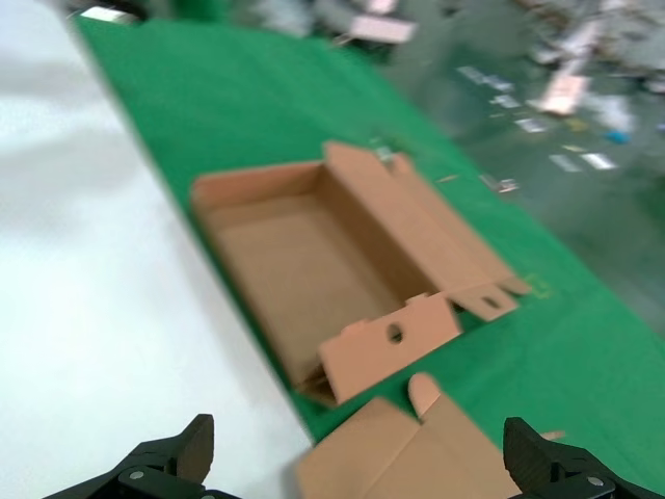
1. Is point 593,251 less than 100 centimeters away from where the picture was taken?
No.
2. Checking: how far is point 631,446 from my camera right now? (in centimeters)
45.8 centimeters.
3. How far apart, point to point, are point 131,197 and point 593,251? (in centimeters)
270.1 centimeters.
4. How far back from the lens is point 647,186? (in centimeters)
337.4 centimeters.
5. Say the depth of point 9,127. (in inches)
17.4 inches.
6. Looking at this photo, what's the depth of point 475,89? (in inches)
138.4 inches.
